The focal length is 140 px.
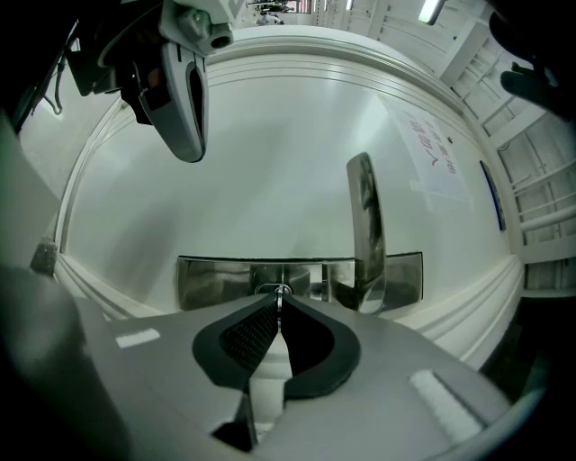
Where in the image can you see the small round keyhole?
[275, 291]

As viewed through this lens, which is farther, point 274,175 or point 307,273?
point 274,175

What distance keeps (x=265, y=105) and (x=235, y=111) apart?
6.0cm

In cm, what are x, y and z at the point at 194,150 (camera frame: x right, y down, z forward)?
(-8.1, -6.7, 9.7)

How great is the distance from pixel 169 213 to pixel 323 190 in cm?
22.1

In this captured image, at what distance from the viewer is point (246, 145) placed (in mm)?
185

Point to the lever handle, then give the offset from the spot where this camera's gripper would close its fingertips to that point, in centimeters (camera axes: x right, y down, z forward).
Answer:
[364, 225], offset (6.5, -5.4, -1.4)

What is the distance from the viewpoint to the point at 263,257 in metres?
0.148

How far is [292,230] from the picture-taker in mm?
157

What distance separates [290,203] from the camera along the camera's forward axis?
0.537ft

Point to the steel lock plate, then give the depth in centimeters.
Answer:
(216,281), 13.6 centimeters

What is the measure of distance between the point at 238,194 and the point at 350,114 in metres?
0.258

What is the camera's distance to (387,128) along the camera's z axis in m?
0.197

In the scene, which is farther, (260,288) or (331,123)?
(331,123)

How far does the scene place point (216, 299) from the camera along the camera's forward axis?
13.1 cm

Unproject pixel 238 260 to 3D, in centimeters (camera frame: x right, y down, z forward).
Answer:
(-5.5, 3.9, 14.6)

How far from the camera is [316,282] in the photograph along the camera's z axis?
5.18 inches

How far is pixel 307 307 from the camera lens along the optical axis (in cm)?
8.4

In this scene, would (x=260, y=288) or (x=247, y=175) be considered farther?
(x=247, y=175)

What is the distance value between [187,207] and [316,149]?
20.3 centimetres
